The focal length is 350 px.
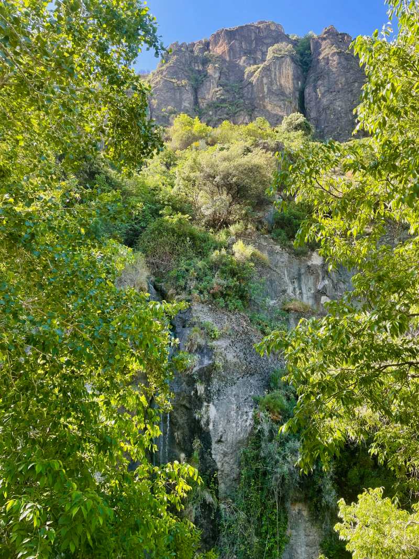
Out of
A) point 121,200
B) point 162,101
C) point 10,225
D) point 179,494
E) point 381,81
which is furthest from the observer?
point 162,101

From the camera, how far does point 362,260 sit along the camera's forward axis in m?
4.18

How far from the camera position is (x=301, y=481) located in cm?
902

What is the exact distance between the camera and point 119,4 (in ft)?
12.0

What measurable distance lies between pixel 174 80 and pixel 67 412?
42.8 m

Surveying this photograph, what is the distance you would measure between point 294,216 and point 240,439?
11509 millimetres

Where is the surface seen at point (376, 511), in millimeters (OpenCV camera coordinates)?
(2426, 3367, 5020)

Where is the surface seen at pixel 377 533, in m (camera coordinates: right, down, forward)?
(2.30, 3.48, 4.73)

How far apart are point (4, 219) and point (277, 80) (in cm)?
4066

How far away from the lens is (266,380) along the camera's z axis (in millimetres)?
11031

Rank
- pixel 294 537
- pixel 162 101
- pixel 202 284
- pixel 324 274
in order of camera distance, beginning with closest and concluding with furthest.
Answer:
1. pixel 294 537
2. pixel 202 284
3. pixel 324 274
4. pixel 162 101

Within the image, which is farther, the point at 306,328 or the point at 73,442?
the point at 306,328

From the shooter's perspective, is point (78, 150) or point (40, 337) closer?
point (40, 337)

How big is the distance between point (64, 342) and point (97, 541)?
1.52 meters

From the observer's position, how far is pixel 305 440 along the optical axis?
342cm

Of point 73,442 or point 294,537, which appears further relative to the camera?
point 294,537

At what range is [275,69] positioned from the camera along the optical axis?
3716 centimetres

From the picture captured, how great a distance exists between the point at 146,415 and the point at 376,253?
5.68 metres

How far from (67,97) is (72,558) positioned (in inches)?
147

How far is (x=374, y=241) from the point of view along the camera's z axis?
4.16 metres

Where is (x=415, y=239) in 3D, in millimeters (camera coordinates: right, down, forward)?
(2270, -440, 3811)

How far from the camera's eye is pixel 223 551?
832cm

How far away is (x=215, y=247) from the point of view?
15.4m
